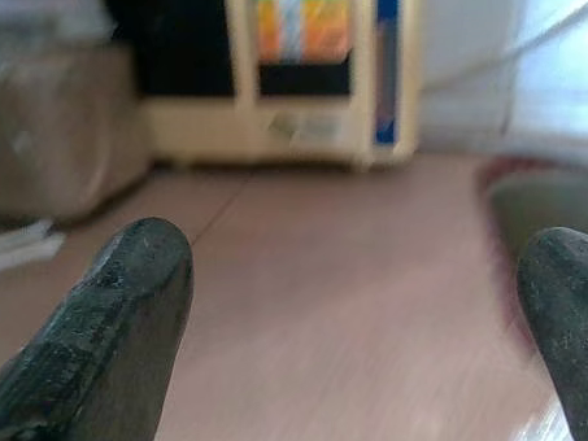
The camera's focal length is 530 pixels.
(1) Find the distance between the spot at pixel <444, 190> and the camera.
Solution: 15.9 in
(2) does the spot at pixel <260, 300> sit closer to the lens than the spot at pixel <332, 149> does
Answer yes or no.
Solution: Yes
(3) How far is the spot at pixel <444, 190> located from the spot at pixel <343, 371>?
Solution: 8.8 in
